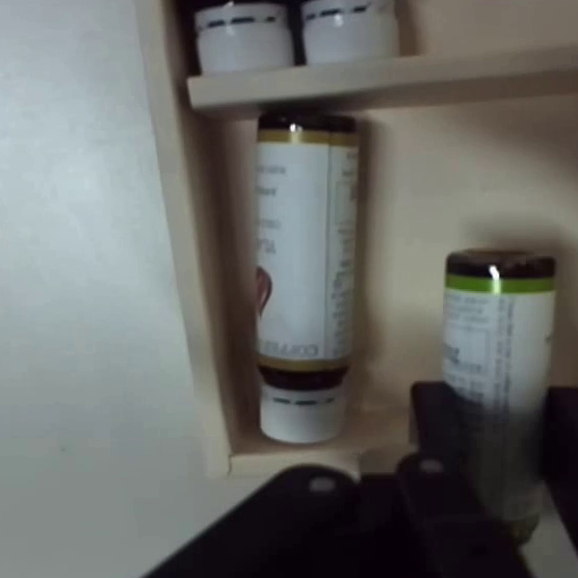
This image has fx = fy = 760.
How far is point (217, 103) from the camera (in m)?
0.172
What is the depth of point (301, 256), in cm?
18.3
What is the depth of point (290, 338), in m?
0.187
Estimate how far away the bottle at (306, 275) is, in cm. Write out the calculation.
Actual size: about 8.0 cm
Opposite edges: (304, 443), (308, 116)
Size in the image = sqrt((308 - 304)^2 + (443 - 116)^2) = 327 px
Depth = focal length * actual size / size in the image = 760 * 8.0 / 327 = 18.6 cm
